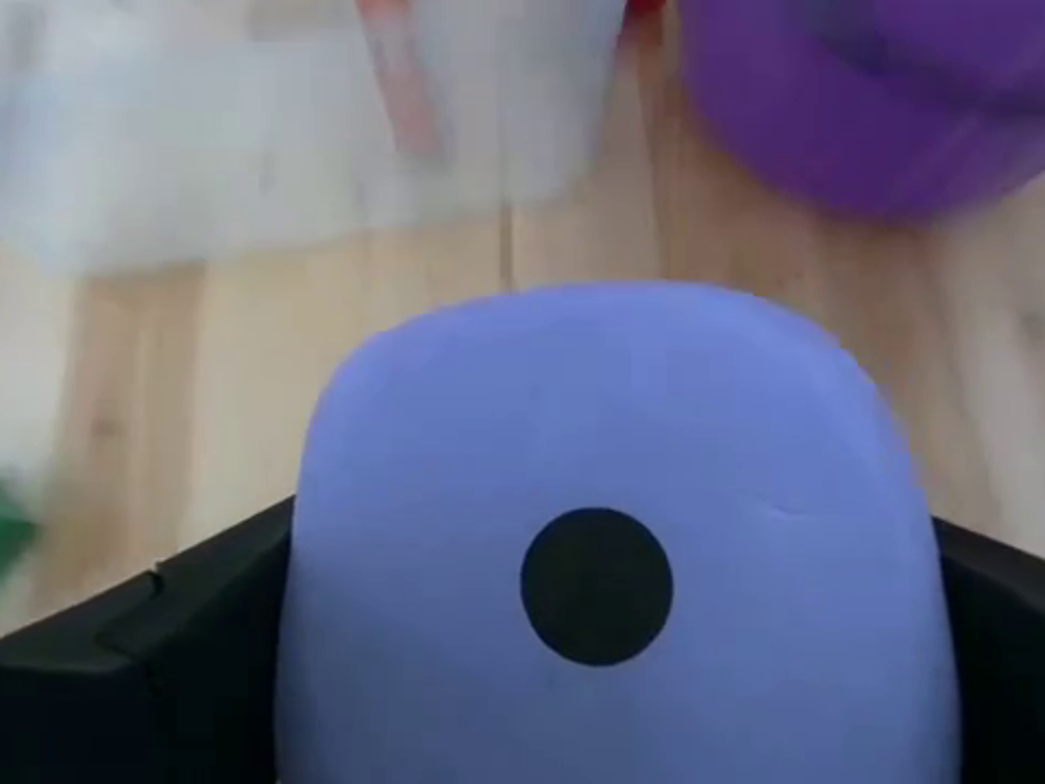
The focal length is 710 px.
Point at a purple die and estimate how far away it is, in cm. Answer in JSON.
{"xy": [615, 547], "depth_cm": 7.5}
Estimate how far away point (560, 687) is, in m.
0.072
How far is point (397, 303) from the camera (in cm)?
20.9
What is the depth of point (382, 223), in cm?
21.7
